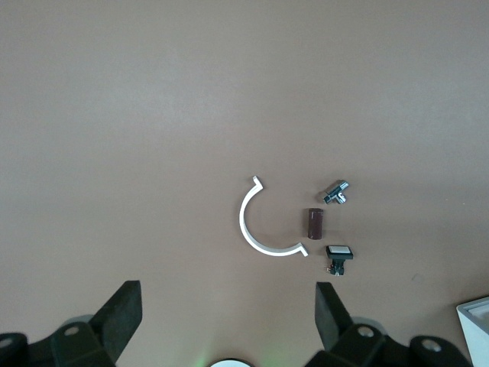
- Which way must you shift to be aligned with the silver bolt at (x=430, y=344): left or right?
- Right.
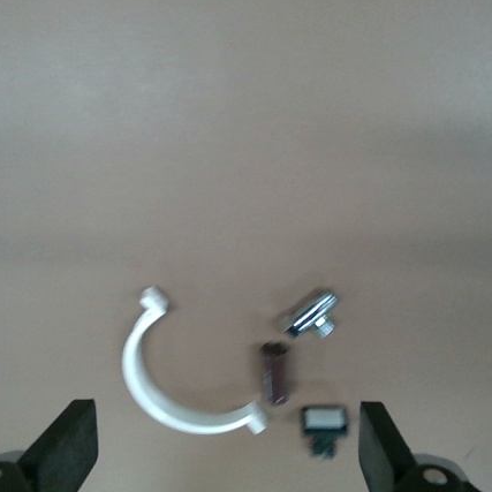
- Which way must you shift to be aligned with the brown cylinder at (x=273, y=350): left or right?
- Right.
